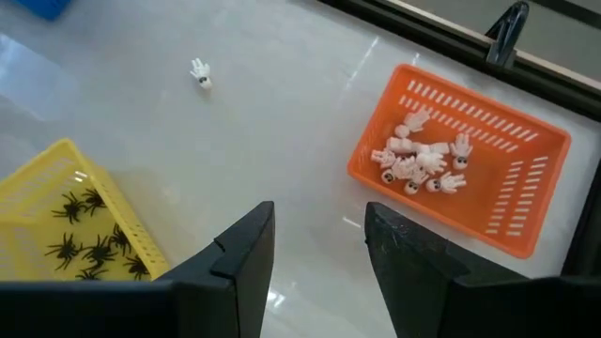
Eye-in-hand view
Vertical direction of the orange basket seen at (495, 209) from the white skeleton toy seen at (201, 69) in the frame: down
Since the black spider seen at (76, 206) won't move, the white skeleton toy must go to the left in the image to meet it.
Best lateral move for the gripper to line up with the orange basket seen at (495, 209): right.
